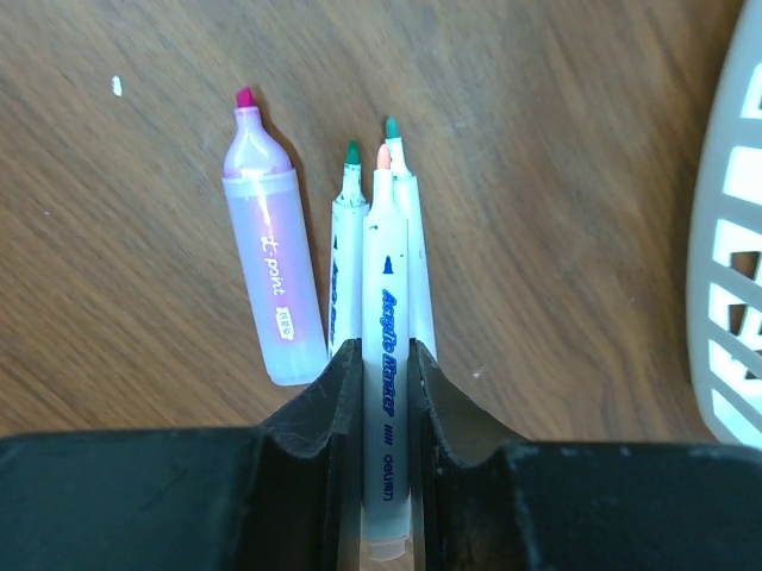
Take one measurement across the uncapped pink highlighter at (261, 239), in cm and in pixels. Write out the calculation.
True size ≈ 2.3 cm
Opposite edges: (237, 245), (304, 230)
Size in the image = √((304 - 237)² + (245 - 230)²) = 69 px
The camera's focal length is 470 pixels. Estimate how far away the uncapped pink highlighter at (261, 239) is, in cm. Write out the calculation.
Depth = focal length · true size / size in the image = 470 · 2.3 / 69 = 15.7 cm
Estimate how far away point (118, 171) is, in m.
0.155
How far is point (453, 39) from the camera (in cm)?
14.6
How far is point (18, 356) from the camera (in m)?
0.179
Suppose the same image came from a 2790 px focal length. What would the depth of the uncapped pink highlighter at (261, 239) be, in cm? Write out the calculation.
Depth = focal length · true size / size in the image = 2790 · 2.3 / 69 = 93.0 cm
